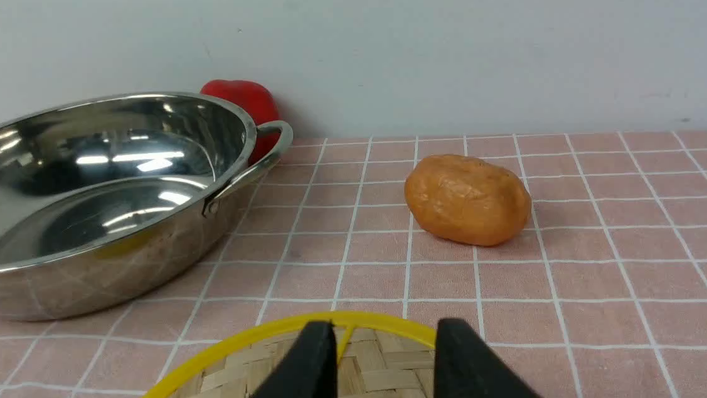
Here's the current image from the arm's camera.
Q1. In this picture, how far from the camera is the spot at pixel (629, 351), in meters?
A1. Its depth is about 0.302 meters.

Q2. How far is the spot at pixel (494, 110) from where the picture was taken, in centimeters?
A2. The camera is 54.6 centimeters from the spot at pixel (494, 110).

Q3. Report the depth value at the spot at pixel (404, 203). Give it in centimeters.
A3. Around 45.9 centimeters.

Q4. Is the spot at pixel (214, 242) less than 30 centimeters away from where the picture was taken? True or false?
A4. False.

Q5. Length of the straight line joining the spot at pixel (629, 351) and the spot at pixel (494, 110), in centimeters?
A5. I'd say 29.6 centimeters.

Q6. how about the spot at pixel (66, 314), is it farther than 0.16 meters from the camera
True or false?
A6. True.

